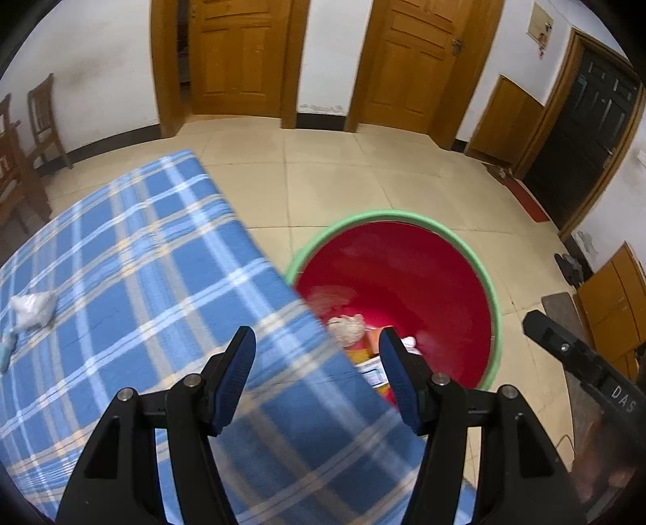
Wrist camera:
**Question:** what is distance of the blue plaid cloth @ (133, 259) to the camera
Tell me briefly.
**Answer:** The estimated depth of the blue plaid cloth @ (133, 259) from the camera is 0.183 m.

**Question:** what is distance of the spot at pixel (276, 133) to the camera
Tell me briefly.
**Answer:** The estimated depth of the spot at pixel (276, 133) from the camera is 1.470 m.

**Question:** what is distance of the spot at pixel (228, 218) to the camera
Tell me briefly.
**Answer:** The estimated depth of the spot at pixel (228, 218) from the camera is 0.224 m.

